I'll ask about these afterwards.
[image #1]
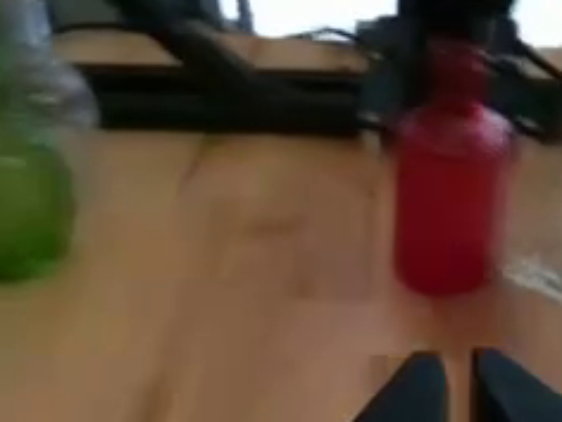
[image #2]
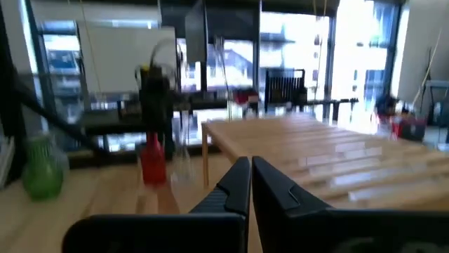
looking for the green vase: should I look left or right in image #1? left
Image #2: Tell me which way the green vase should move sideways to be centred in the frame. right
